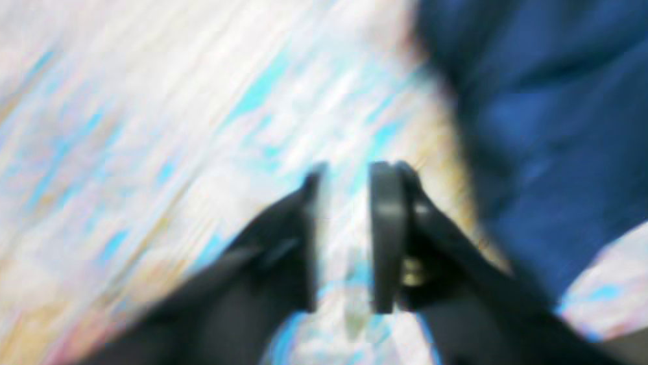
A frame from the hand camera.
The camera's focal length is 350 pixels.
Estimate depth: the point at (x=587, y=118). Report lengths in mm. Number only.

204

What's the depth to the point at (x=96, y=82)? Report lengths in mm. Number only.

202

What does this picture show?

It shows a dark gripper over a pale, multicoloured surface with a navy, fabric-like item lying on the right.

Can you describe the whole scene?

A blurry view shows a whitish surface streaked with light blue, tan and a little pink. A dark navy item that looks like crumpled fabric lies on it at the upper right. Two dark gripper fingers reach in from the bottom of the view.

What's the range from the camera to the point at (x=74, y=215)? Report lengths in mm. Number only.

185

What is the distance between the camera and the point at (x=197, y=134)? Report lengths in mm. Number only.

196

